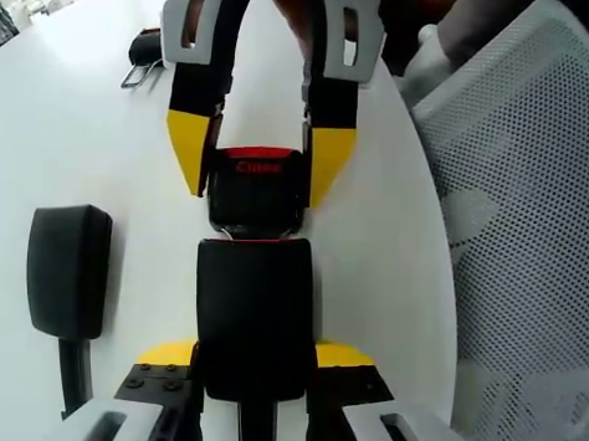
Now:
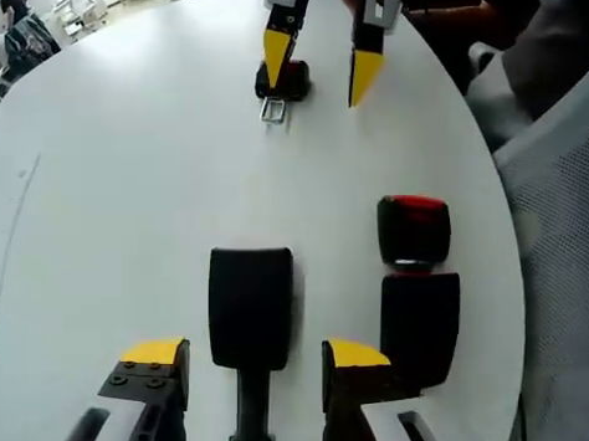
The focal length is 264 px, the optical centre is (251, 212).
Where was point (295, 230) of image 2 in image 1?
[129, 178]
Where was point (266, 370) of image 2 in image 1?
[79, 335]
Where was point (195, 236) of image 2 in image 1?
[46, 190]
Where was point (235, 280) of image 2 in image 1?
[44, 223]
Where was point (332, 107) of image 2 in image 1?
hidden
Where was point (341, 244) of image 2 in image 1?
[175, 192]
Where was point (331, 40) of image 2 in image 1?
hidden
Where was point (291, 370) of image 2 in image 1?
[111, 341]
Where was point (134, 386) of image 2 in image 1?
on the gripper
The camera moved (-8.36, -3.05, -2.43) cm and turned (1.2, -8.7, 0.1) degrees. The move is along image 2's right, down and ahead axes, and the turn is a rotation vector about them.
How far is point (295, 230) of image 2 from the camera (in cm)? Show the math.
Same point in image 1: (129, 178)
Lens distortion: too large to triangulate
Estimated depth ≈ 18.6 cm
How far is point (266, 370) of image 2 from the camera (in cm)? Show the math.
Same point in image 1: (79, 335)
Lens distortion: too large to triangulate
Estimated depth ≈ 14.3 cm
